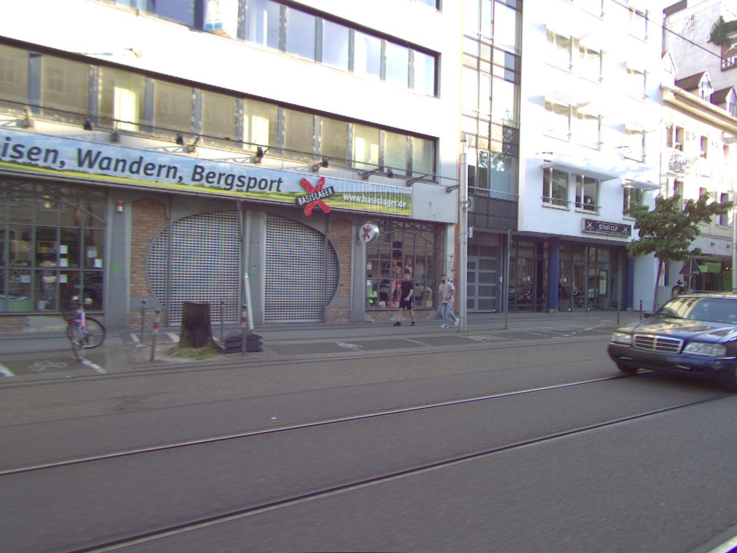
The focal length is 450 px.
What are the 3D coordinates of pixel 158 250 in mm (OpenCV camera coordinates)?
(-5943, -717, 12646)

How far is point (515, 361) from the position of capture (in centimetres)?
864

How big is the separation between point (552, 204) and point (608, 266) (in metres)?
7.61

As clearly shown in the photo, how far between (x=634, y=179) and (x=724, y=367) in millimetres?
19556

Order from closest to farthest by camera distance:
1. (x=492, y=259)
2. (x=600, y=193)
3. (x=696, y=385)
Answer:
(x=696, y=385) → (x=492, y=259) → (x=600, y=193)

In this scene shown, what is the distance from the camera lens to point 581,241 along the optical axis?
970 inches

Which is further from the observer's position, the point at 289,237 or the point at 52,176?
the point at 289,237

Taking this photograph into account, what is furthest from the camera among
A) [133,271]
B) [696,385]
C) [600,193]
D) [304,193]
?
[600,193]

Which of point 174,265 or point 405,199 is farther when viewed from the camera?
point 405,199

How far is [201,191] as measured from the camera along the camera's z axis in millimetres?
12546

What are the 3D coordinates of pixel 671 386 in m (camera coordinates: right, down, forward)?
(4.43, 1.56, 6.79)

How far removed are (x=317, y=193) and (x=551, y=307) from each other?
13.8m

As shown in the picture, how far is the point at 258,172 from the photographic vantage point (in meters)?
13.4

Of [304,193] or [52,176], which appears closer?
[52,176]

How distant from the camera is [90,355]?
8.05m

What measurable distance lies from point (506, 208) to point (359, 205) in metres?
7.79

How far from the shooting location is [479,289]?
2088cm

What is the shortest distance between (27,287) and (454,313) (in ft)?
39.4

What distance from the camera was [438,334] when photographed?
12431mm

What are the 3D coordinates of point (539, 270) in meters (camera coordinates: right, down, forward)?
(8.57, -0.28, 23.11)

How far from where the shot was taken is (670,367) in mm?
8169

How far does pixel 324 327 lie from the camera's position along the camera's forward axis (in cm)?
1292

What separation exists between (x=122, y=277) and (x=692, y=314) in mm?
13376
